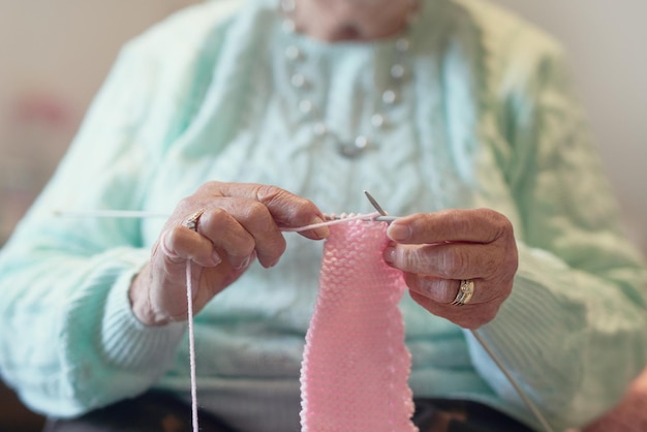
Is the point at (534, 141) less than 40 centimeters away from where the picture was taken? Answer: Nope.
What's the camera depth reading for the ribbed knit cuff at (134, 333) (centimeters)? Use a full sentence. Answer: In camera coordinates, the ribbed knit cuff at (134, 333) has a depth of 78.7 centimeters.
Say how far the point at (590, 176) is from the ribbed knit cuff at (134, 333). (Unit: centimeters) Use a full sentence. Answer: The straight-line distance between the point at (590, 176) and the ribbed knit cuff at (134, 333) is 41.0 centimeters.
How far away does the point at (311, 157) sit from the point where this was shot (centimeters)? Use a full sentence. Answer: Judging by eye, the point at (311, 157) is 87.9 centimeters from the camera.
